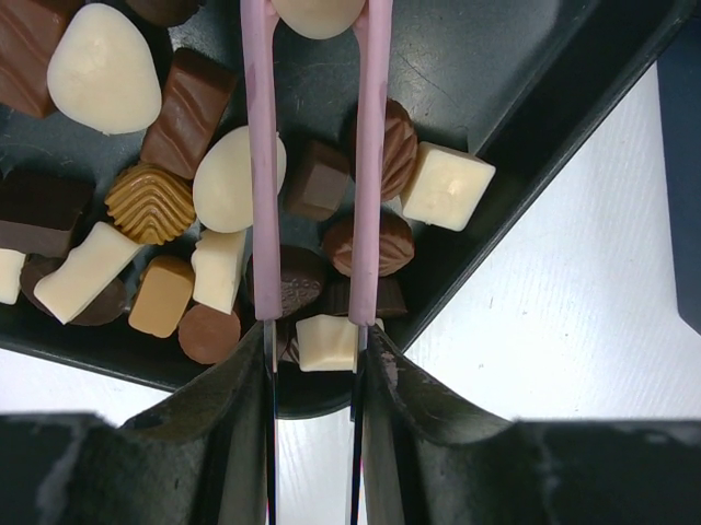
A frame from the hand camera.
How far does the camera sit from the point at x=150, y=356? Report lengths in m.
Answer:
I'd say 0.19 m.
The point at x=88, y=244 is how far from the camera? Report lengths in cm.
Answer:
Roughly 15 cm.
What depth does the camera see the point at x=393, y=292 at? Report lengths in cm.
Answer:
19 cm or so.
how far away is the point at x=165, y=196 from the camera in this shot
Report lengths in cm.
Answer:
Around 15 cm.
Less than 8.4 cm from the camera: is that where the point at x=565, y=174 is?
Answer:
No
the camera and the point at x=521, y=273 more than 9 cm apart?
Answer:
Yes
